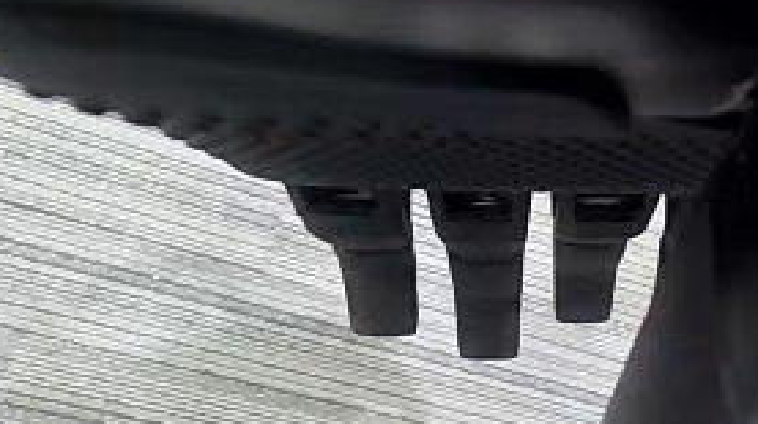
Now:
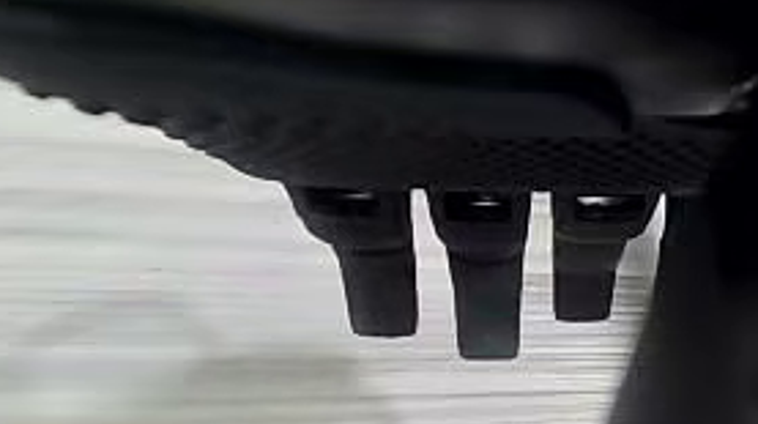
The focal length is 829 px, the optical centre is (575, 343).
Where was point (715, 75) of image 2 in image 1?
on the gripper
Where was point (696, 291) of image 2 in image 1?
on the gripper
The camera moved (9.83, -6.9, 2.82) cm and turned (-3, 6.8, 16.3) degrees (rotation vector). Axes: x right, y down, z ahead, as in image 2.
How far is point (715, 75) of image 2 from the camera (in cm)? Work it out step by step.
Match in image 1: it moves with the camera, so can't triangulate
Depth by eye ~ 6.4 cm
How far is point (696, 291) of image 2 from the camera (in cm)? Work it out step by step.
Match in image 1: it moves with the camera, so can't triangulate
Depth by eye ~ 7.8 cm
